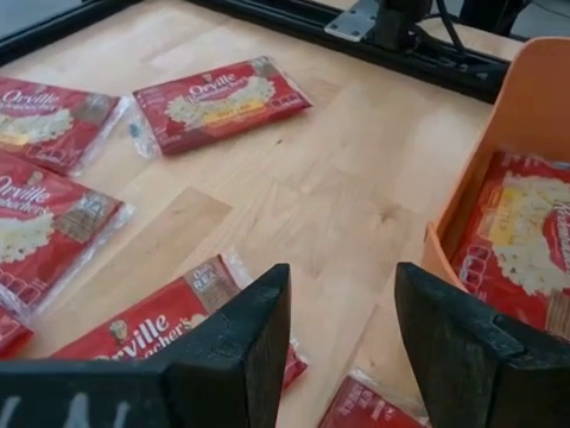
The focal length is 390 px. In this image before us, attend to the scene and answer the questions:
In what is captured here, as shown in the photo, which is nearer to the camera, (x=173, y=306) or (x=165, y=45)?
(x=173, y=306)

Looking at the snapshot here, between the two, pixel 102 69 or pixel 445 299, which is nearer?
pixel 445 299

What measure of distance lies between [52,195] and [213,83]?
197 mm

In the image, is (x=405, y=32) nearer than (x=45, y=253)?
No

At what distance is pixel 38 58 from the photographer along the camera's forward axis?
47.2 cm

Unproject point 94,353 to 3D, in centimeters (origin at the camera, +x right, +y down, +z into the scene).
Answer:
(-11.5, 8.5, 23.9)

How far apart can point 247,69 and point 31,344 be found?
0.328 meters

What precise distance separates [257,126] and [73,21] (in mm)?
315

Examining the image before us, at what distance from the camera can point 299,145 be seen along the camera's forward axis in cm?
37.9

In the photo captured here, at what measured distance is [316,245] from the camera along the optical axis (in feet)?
1.000

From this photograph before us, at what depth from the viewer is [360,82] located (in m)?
0.450

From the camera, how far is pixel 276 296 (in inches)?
3.25

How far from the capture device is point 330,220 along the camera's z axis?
1.052 feet

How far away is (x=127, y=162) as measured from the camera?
363 mm

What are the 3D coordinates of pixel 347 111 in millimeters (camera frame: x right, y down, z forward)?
(68, -112, 416)

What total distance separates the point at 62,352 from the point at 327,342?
16.4cm

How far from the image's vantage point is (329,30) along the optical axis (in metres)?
0.486

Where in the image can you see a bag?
[158,339]
